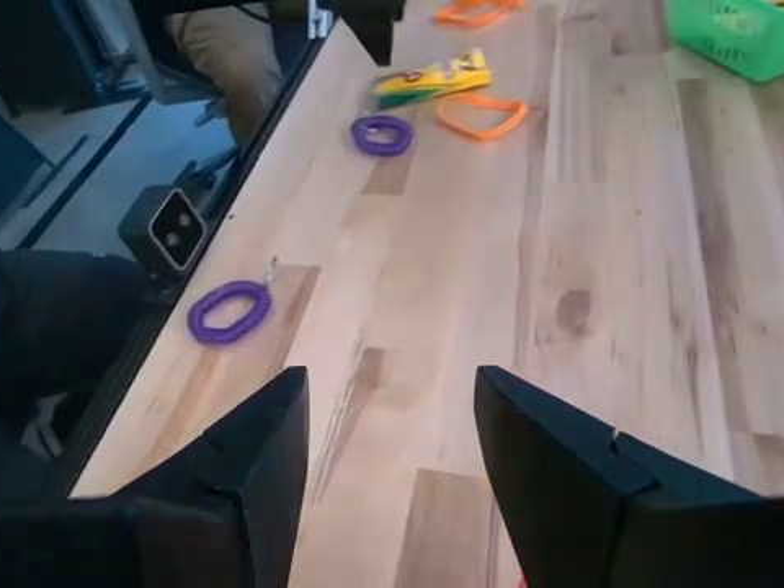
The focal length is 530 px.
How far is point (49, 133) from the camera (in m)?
2.401
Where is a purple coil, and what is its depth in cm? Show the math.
Position in the image: (240, 288)
Opposite edges: (191, 332), (268, 293)
Apparent span = √((268 − 191)² + (332 − 293)²) = 86 px
Real span ≈ 5.4 cm
Distance = focal length × real span ÷ apparent span = 530 × 5.4 ÷ 86 = 33.3 cm
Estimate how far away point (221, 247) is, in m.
0.383
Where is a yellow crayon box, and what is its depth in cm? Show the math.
Position in the image: (451, 75)
Opposite edges: (376, 96), (485, 65)
Apparent span = √((485 − 376)² + (96 − 65)²) = 113 px
Real span ≈ 9.2 cm
Distance = focal length × real span ÷ apparent span = 530 × 9.2 ÷ 113 = 43.2 cm
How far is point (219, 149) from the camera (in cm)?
197.4
